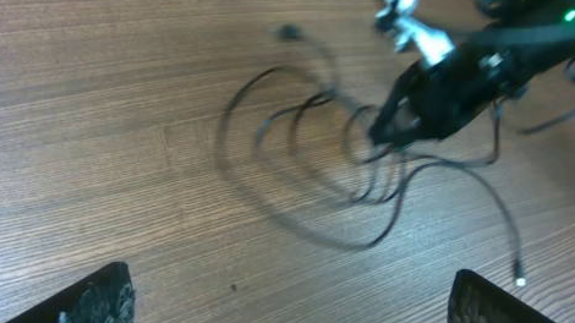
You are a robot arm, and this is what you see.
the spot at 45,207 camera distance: 30.8cm.
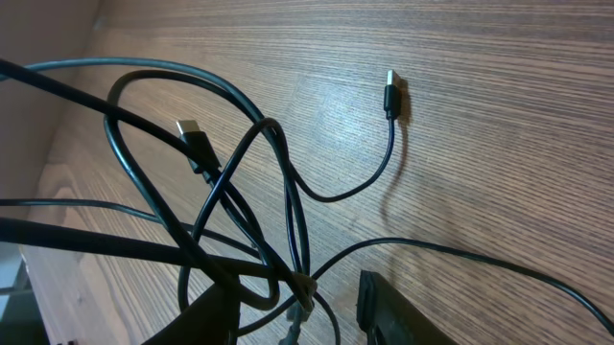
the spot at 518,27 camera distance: 18.2cm.
